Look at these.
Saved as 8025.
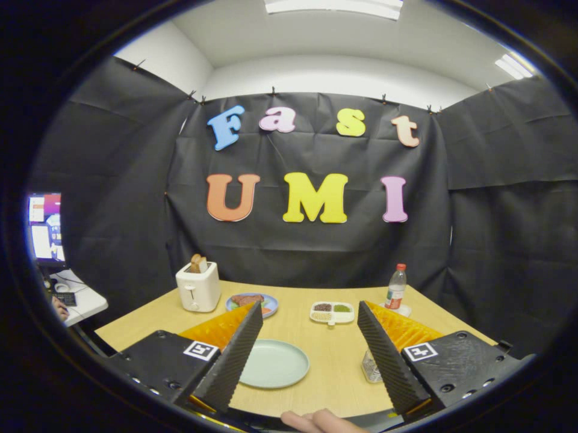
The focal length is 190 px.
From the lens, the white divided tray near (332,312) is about 604 mm away.
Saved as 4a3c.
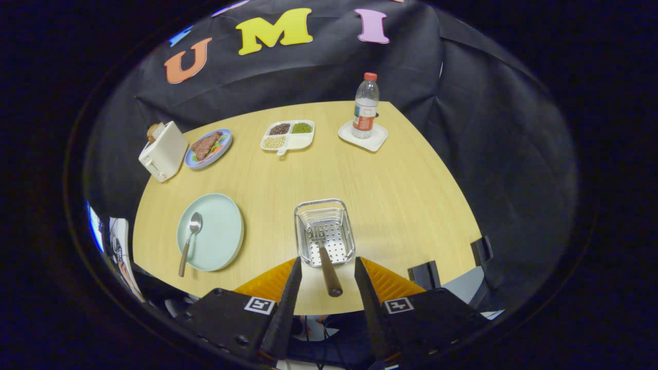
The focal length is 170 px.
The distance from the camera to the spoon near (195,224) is 283 mm.
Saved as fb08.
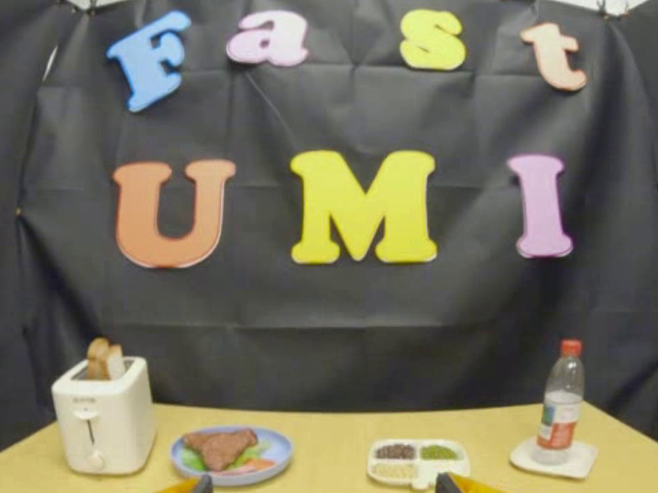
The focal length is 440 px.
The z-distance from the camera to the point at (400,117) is 1061 mm.
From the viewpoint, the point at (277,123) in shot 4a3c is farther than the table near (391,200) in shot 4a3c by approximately 177 mm.
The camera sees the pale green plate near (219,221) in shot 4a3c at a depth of 301 mm.
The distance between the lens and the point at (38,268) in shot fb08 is 968 mm.
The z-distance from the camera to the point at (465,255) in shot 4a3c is 245 mm.
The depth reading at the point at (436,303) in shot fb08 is 1017 mm.
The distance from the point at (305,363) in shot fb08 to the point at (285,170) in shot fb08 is 525 mm.
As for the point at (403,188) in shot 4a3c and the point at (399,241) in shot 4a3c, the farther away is the point at (403,188) in shot 4a3c.
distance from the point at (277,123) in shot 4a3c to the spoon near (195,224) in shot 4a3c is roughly 451 mm
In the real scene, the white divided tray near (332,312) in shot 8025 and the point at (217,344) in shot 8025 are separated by 644 mm, point to point.
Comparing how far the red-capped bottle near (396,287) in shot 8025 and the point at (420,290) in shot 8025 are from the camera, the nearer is the red-capped bottle near (396,287) in shot 8025.
